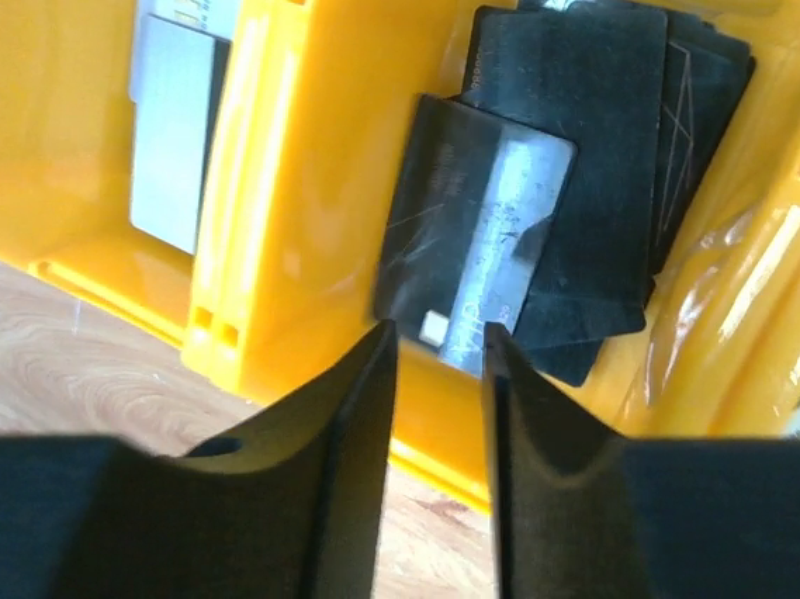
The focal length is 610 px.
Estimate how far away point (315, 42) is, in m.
0.134
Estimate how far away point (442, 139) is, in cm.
19.3
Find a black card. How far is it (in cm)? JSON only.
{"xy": [485, 169], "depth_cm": 19.0}
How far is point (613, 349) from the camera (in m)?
0.202
